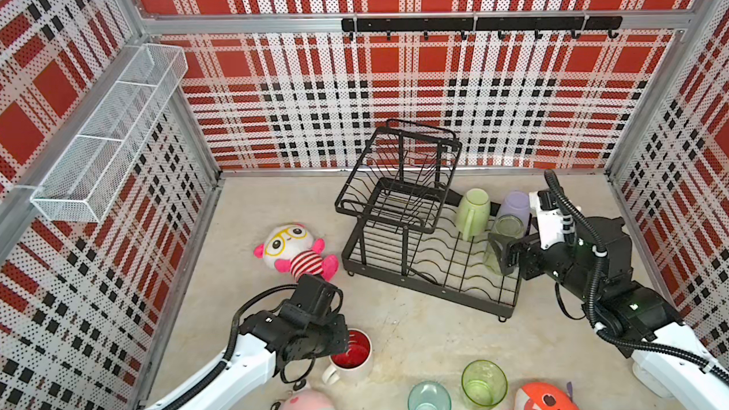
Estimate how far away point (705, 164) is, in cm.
90.8
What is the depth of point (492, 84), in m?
1.069
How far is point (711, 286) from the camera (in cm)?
89.5
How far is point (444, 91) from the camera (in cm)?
109.1
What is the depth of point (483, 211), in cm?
100.1
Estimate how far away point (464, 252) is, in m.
1.033
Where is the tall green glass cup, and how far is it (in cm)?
(502, 224), 91.6 cm
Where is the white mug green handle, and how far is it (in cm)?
(472, 214), 99.1 cm
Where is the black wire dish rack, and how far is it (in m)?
(407, 230), 0.813 m
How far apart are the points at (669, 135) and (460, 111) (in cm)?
51.6
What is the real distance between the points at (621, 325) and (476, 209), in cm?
50.8
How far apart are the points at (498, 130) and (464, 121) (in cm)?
10.4
